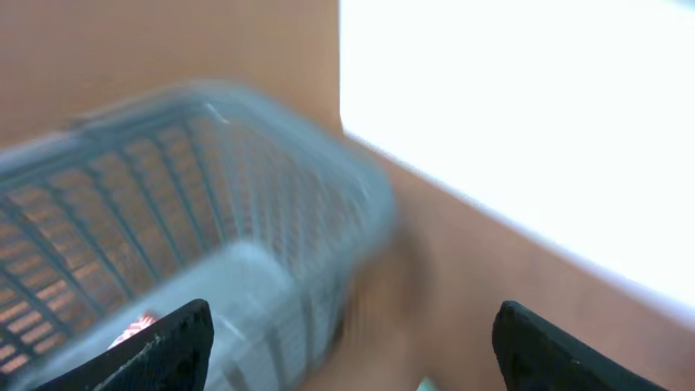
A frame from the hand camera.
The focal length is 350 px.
Q: How far must the arm move sideways so the gripper is aligned with the grey basket at column 193, row 199? Reply in plain English.
A: Roughly 20.5 cm left.
Q: If the gripper moves 10 cm in the direction it points, is it still short of the grey basket at column 193, row 199, or not? Reply YES or NO.
A: YES
